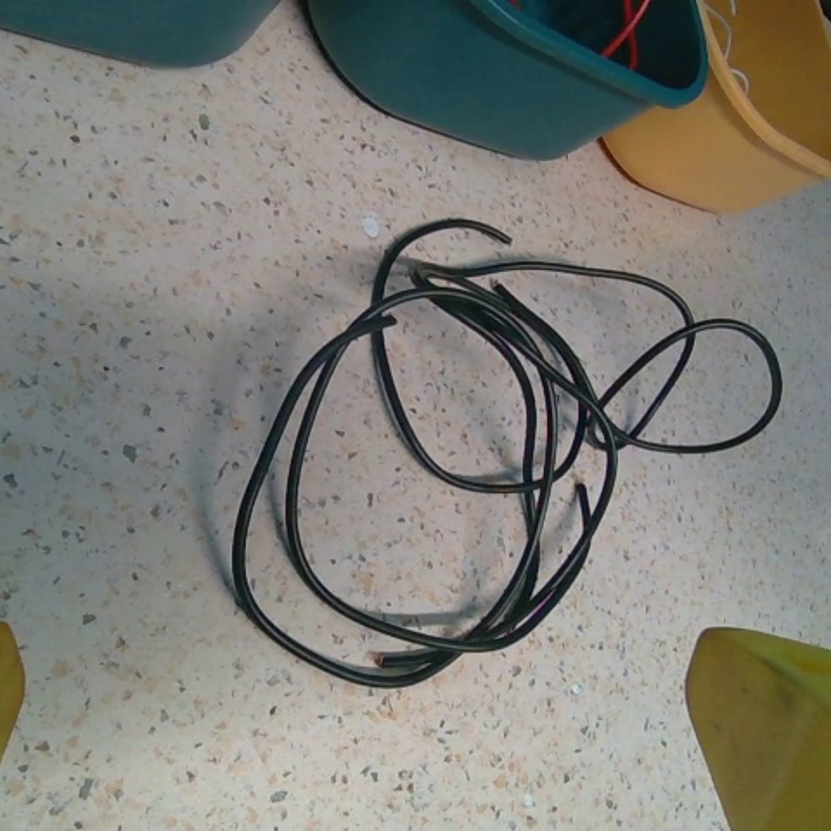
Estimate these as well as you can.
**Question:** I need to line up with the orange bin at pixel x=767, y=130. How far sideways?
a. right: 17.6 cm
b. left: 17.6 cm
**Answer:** a

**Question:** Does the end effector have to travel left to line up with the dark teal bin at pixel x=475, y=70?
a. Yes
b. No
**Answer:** b

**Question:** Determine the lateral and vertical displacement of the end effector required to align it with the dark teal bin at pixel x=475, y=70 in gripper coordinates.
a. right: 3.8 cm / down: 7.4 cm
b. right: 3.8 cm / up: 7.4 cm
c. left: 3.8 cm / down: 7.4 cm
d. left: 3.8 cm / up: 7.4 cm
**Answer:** b

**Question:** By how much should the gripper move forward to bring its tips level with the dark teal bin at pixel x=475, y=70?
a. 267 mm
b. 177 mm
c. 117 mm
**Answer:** b

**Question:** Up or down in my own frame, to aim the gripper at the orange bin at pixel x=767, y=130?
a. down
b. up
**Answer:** b

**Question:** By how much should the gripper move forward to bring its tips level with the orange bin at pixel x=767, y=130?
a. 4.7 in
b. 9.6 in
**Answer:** b

